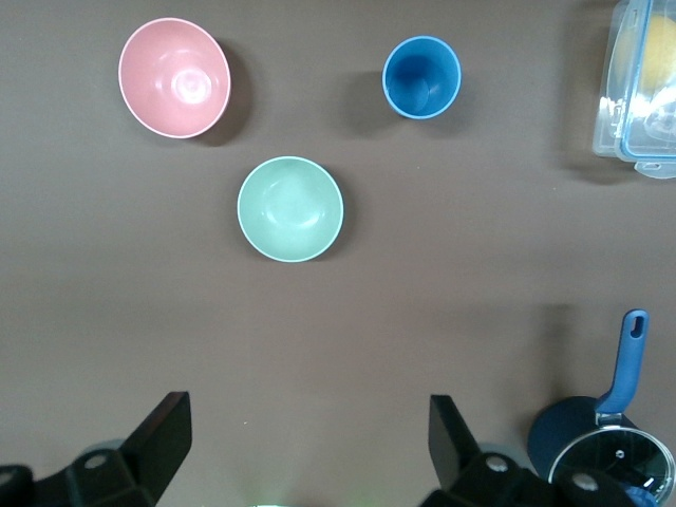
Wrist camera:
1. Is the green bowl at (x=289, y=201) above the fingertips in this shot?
yes
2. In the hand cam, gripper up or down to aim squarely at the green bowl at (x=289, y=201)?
up
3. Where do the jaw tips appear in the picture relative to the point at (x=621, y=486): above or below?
above
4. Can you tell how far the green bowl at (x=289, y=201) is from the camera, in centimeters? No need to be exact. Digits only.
57
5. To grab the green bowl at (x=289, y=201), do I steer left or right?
left
